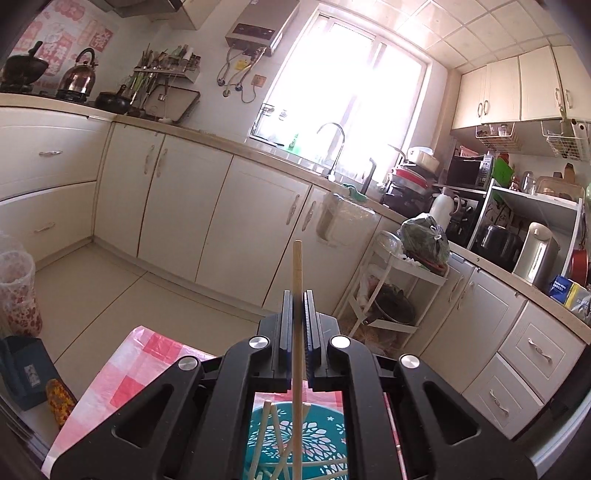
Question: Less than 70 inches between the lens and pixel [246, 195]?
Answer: Yes.

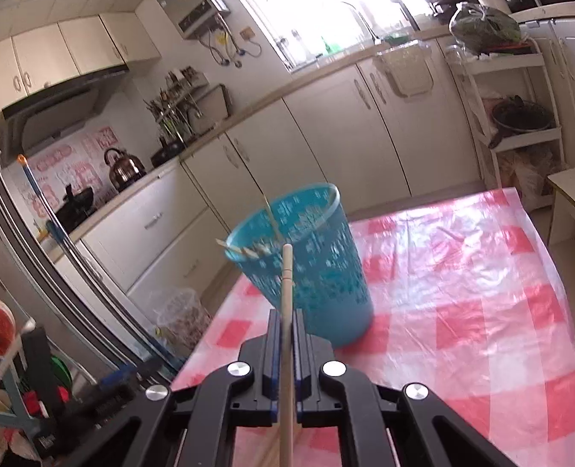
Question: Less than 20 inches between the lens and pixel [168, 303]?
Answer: No.

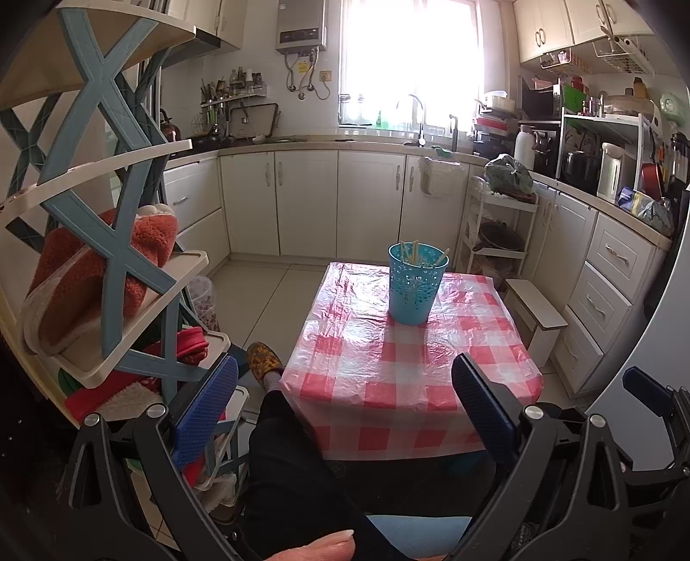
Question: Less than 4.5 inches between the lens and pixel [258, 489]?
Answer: No.

